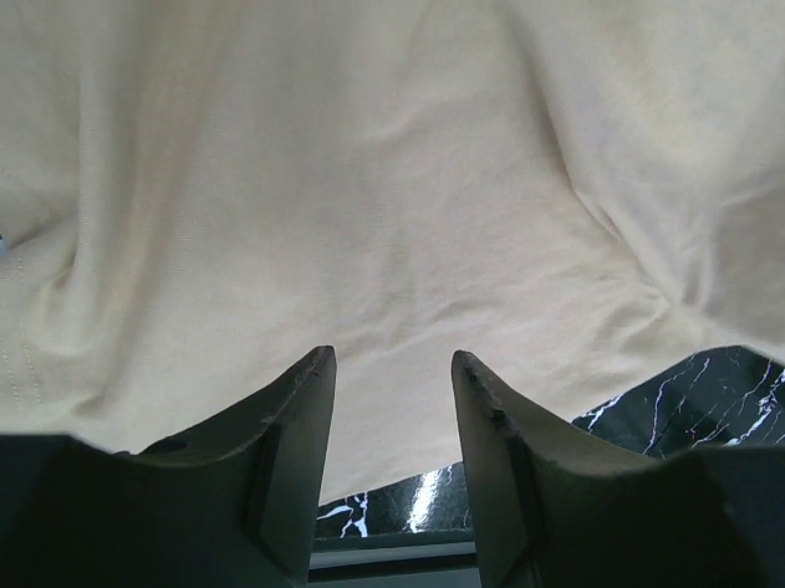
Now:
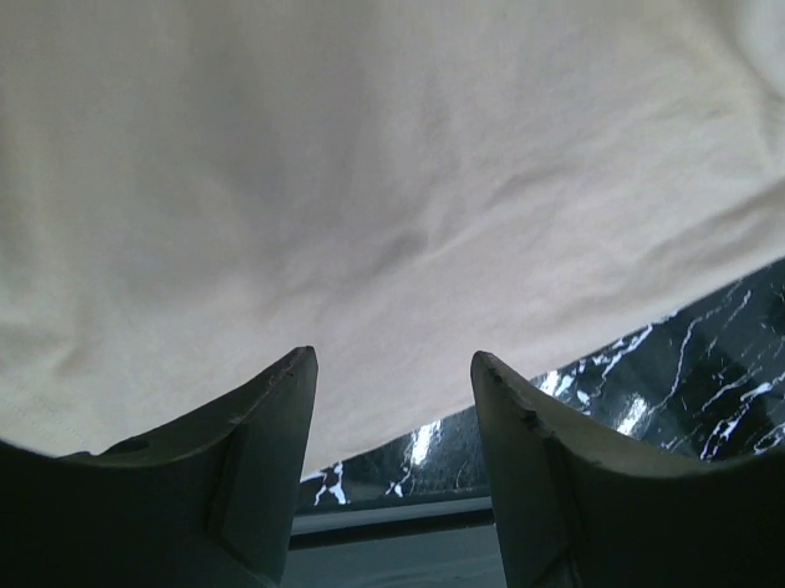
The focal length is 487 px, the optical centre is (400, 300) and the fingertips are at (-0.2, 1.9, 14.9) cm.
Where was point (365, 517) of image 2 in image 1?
[383, 555]
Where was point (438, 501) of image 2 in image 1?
[446, 540]
